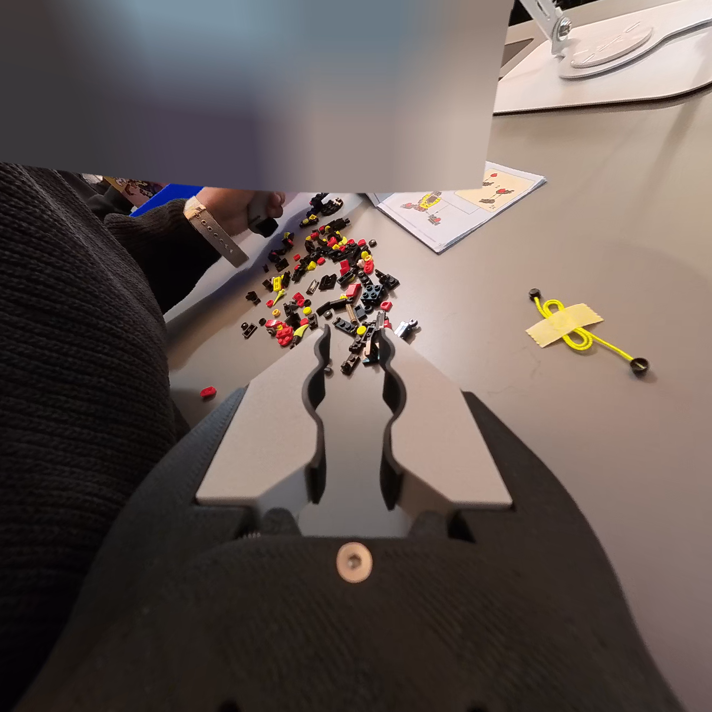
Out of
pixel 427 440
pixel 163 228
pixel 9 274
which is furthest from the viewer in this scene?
pixel 163 228

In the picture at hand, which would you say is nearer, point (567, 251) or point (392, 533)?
point (392, 533)

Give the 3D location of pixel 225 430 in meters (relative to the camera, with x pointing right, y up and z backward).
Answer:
(-0.035, -0.020, -0.079)

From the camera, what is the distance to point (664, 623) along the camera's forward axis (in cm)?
10.0

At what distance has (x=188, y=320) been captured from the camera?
0.40m

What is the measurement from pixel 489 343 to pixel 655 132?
0.21 metres

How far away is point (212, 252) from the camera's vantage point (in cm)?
37.6

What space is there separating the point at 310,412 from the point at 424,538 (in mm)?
43

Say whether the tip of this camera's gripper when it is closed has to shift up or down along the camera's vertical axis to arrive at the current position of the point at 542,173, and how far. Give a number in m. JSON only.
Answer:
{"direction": "up", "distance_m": 0.139}

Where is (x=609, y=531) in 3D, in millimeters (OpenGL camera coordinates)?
(100, -69, -118)

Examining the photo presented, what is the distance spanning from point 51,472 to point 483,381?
205 millimetres

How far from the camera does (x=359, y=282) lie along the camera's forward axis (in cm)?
28.1

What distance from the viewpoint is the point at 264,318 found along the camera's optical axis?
31.9cm

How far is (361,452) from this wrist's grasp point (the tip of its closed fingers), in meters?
0.08

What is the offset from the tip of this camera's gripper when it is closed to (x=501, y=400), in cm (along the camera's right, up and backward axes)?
(8.0, -3.9, -1.2)

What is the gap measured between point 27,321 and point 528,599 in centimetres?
18.9

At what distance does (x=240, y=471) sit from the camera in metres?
0.07

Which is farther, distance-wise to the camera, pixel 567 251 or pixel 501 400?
pixel 567 251

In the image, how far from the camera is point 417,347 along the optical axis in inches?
8.24

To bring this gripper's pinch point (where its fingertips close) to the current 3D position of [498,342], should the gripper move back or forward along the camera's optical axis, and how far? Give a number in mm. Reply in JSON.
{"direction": "forward", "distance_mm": 31}

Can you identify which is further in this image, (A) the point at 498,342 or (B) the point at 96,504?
(A) the point at 498,342

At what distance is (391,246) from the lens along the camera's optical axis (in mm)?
291

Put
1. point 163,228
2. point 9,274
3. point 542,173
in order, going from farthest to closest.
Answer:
point 163,228 → point 542,173 → point 9,274

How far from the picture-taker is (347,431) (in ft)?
0.64

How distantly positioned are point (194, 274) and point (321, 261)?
6.94 inches

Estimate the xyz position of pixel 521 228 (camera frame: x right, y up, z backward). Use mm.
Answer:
(126, 98, -229)

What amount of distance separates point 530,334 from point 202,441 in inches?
7.02
